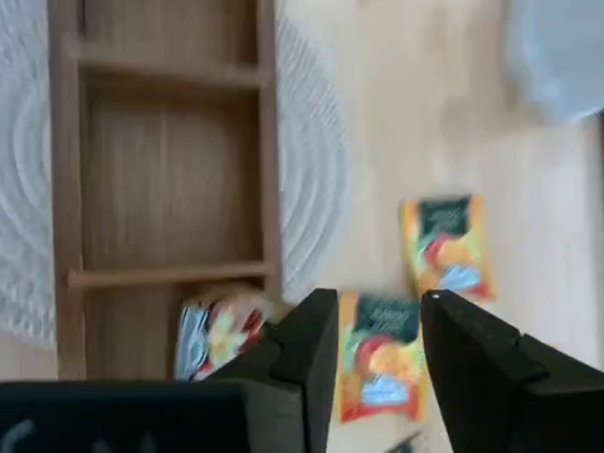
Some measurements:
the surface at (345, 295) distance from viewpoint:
24.5 cm
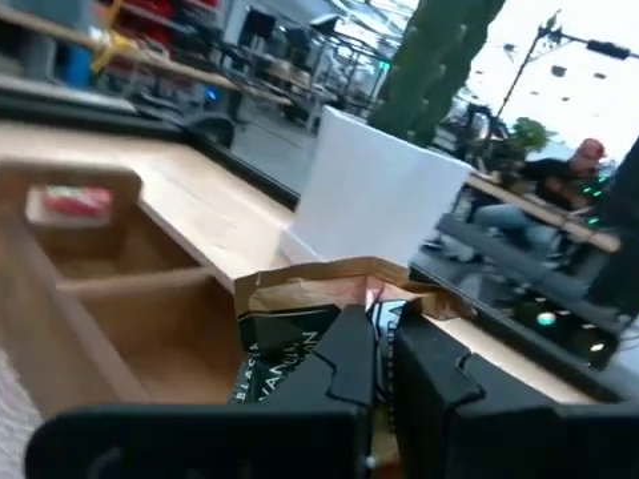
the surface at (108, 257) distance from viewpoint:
25.7 cm
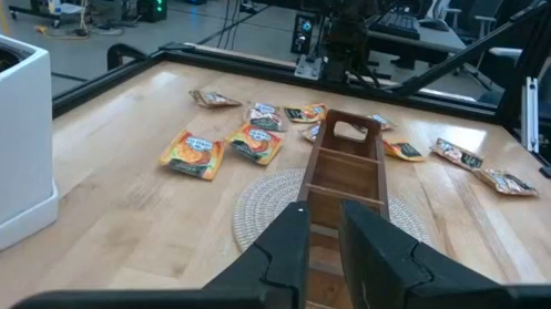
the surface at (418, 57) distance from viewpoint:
89.4 cm
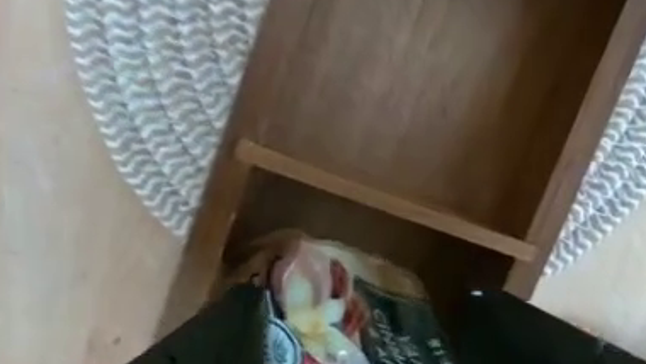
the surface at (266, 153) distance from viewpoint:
11.6 cm
